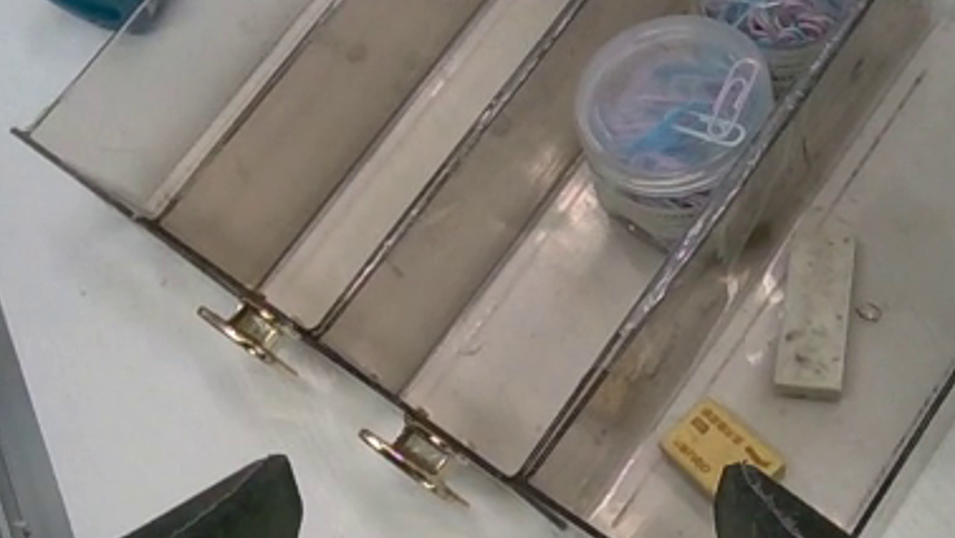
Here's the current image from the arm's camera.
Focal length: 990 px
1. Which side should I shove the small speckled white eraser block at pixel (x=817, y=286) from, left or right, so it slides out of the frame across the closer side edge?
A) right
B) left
B
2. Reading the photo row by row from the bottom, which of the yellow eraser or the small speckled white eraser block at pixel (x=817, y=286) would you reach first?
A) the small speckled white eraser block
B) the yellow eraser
B
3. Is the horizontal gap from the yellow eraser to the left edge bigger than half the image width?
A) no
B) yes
B
